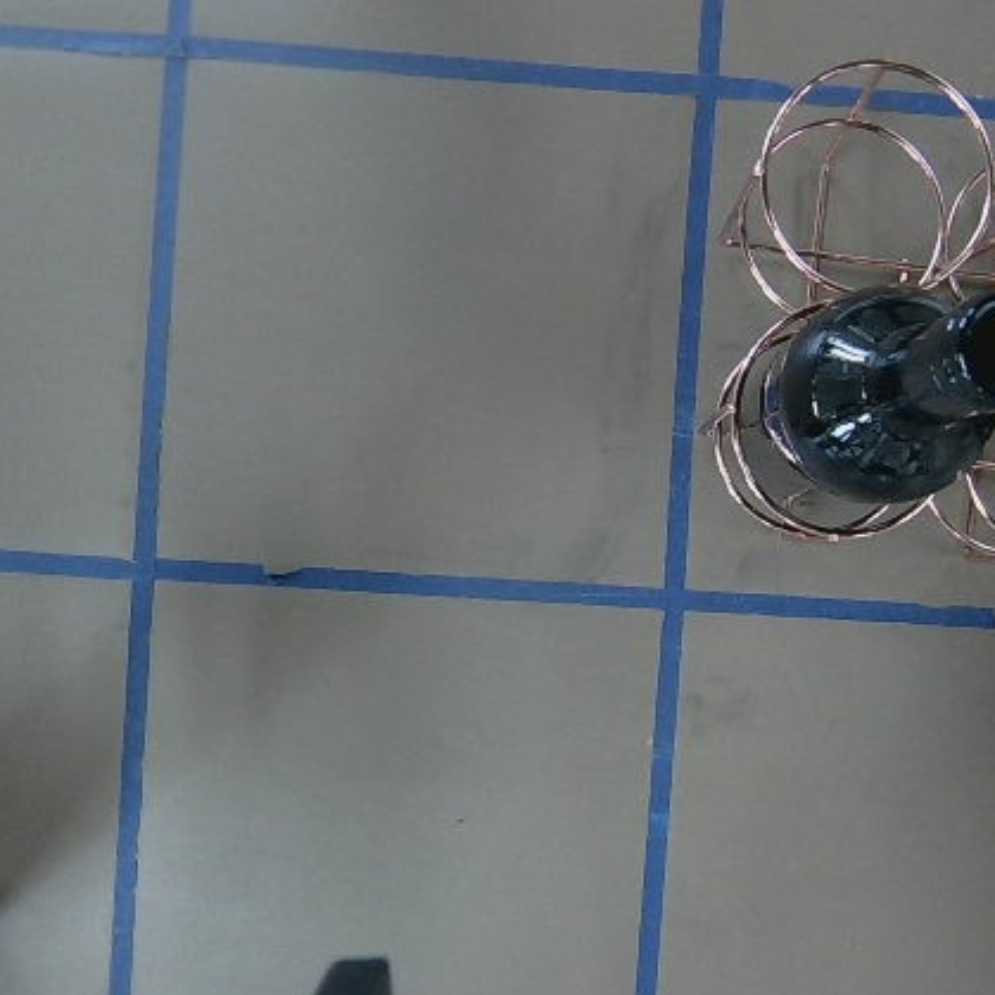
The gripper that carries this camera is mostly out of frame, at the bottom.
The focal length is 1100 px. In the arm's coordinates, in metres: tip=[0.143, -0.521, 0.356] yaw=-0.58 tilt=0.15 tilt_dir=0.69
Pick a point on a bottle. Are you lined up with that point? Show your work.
Bottle: at (889, 390)
Spot straight below the gripper: (635, 717)
Offset right in the image ≈ 0.071 m
Offset up in the image ≈ 0.113 m
Image right, in the arm's axes = (cos(yaw), sin(yaw)) = (cos(-0.58), sin(-0.58)) = (0.836, -0.548)
Image up, in the arm's axes = (-sin(yaw), cos(yaw)) = (0.548, 0.836)
Move = offset right × image right + offset up × image up = 0.071 × (0.836, -0.548) + 0.113 × (0.548, 0.836) = (0.121, 0.056) m
New position = tip + move = (0.143, -0.521) + (0.121, 0.056) = (0.264, -0.465) m
Length of the move = √(0.121² + 0.056²) = 0.133 m
Lined up (within 0.02 m)? 0.133 ≥ 0.02, so no
